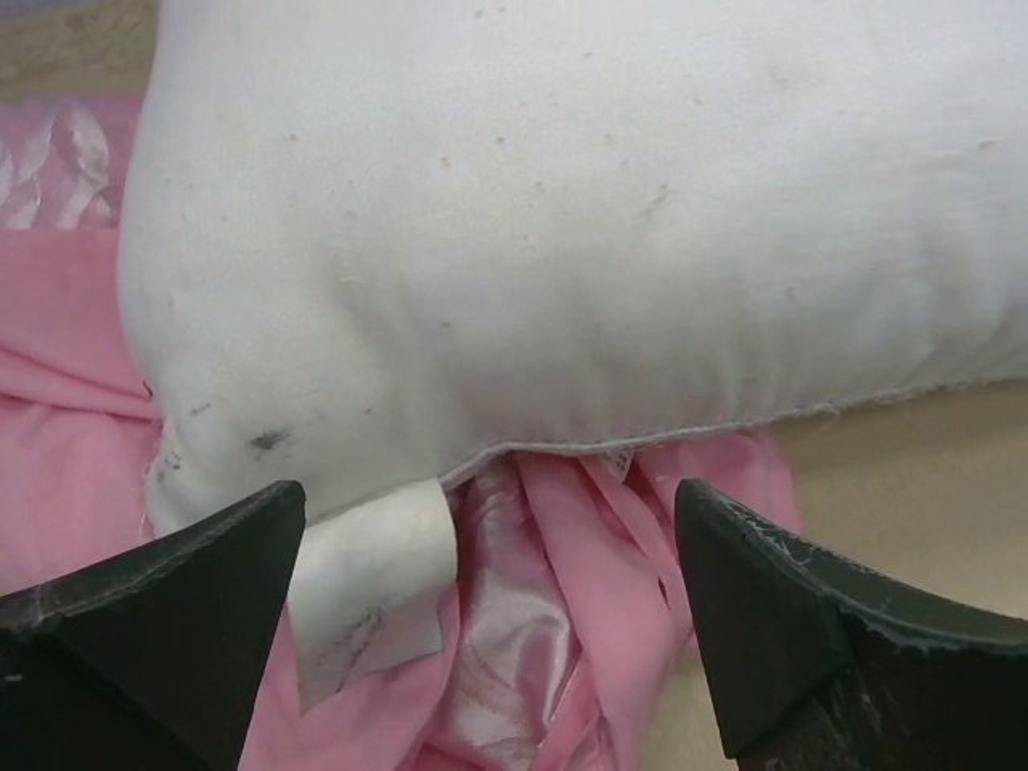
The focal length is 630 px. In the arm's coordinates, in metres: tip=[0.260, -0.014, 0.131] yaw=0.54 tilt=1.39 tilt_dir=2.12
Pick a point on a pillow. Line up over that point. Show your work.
Pillow: at (452, 236)
Spot straight below the gripper: (500, 584)
Gap right in the picture ≈ -0.008 m
Gap up in the picture ≈ 0.055 m
Picture right, in the arm's axes = (cos(yaw), sin(yaw)) = (cos(0.54), sin(0.54)) = (0.858, 0.514)
Picture up, in the arm's axes = (-sin(yaw), cos(yaw)) = (-0.514, 0.858)
Move = gap right × picture right + gap up × picture up = -0.008 × (0.858, 0.514) + 0.055 × (-0.514, 0.858) = (-0.035, 0.043) m
Goal = tip + move = (0.260, -0.014) + (-0.035, 0.043) = (0.225, 0.029) m
Distance to move = √((-0.035)² + 0.043²) = 0.055 m
Lined up to begin with (within 0.02 m)? 0.055 ≥ 0.02, so no
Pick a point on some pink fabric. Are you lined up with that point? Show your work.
Pink fabric: at (566, 611)
Spot straight below the gripper: (500, 584)
Gap right in the picture ≈ 0.022 m
Gap up in the picture ≈ -0.008 m
Picture right, in the arm's axes = (cos(yaw), sin(yaw)) = (cos(0.54), sin(0.54)) = (0.858, 0.514)
Picture up, in the arm's axes = (-sin(yaw), cos(yaw)) = (-0.514, 0.858)
Move = gap right × picture right + gap up × picture up = 0.022 × (0.858, 0.514) + (-0.008) × (-0.514, 0.858) = (0.023, 0.004) m
Goal = tip + move = (0.260, -0.014) + (0.023, 0.004) = (0.283, -0.010) m
Distance to move = √(0.023² + 0.004²) = 0.023 m
Lined up (within 0.02 m)? 0.023 ≥ 0.02, so no
